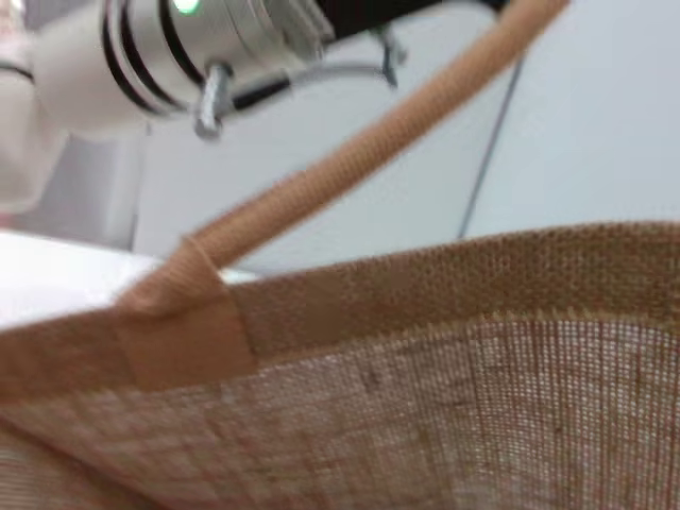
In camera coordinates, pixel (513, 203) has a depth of 0.801 m.
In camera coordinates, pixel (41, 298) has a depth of 0.564 m.
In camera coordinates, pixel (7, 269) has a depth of 0.597 m.
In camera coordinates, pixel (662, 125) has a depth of 0.595 m.
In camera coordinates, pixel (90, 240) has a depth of 0.747 m.
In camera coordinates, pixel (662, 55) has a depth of 0.604 m.
